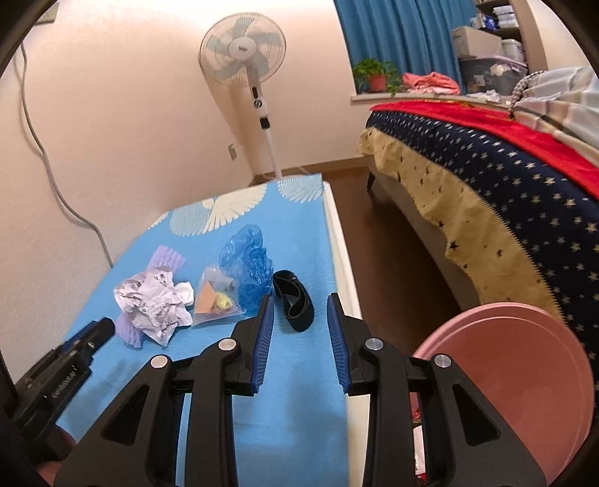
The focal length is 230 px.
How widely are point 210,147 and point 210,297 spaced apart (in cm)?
90.7

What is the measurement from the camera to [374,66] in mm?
1204

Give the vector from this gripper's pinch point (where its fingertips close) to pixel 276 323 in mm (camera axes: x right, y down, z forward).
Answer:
(-23, 40, 88)

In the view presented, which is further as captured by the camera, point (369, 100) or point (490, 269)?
point (369, 100)

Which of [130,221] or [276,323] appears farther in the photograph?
[130,221]

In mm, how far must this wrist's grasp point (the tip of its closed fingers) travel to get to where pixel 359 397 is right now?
87

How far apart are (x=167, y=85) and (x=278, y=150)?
2.960ft

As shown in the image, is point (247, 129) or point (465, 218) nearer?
point (465, 218)

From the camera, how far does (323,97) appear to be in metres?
1.210

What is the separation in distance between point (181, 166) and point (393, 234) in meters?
0.852

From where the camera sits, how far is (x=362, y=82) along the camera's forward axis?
132.2cm

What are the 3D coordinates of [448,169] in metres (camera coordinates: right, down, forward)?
(0.278, -0.143, 0.346)

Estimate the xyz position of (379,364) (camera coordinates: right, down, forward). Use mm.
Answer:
(27, 39, 66)

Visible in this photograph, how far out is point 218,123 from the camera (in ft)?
3.348

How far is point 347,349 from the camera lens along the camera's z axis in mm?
78

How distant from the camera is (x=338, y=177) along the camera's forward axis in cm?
144.3

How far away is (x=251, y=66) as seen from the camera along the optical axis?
89.3 cm

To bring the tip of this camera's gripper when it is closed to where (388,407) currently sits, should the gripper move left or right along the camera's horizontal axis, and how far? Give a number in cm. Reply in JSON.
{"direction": "right", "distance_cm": 2.3}

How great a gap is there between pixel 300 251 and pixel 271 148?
107.9cm

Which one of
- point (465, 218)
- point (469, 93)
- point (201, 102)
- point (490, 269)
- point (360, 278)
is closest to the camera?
point (490, 269)

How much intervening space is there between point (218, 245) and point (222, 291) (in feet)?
0.479

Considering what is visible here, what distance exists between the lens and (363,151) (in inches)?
39.60

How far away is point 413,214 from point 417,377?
2.020ft

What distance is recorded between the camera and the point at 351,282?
0.243 m

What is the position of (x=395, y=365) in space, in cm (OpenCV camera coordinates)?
(3.2, 3.9, 6.4)

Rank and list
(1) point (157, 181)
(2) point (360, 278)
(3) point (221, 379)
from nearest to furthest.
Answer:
(3) point (221, 379), (1) point (157, 181), (2) point (360, 278)

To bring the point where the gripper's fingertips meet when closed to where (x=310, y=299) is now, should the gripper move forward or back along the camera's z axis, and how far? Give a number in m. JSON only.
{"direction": "forward", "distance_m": 0.098}
